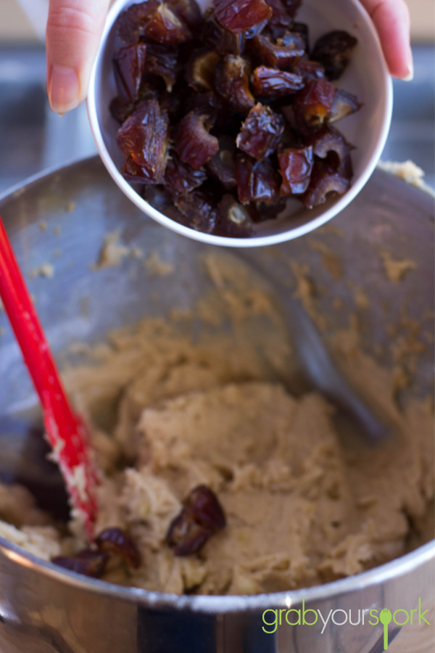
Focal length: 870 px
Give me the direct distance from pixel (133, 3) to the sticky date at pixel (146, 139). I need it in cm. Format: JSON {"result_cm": 4.9}
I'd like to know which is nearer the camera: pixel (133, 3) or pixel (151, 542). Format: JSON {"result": "pixel (133, 3)"}
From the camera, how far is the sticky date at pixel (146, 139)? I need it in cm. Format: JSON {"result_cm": 28.3}
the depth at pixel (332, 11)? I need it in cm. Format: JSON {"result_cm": 31.1}
